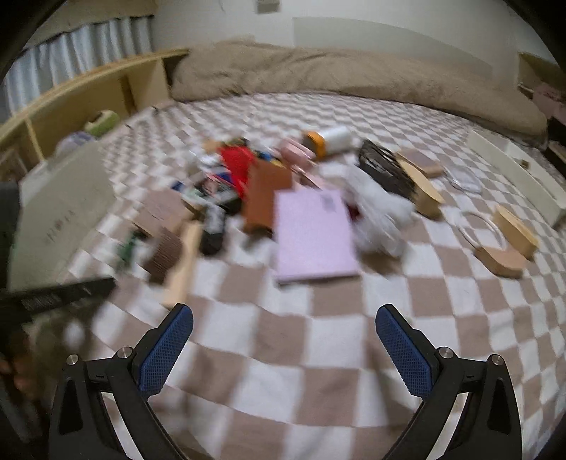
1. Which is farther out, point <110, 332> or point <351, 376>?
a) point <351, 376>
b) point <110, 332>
b
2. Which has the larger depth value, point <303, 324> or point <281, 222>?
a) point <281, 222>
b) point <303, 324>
a
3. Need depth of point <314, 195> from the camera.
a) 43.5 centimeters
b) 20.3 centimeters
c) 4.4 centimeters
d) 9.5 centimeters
b
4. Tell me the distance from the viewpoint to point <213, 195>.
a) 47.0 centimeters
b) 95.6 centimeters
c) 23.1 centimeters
c
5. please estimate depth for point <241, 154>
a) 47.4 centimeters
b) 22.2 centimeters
b
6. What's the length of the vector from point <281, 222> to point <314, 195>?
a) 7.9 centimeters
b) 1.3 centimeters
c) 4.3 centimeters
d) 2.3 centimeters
c
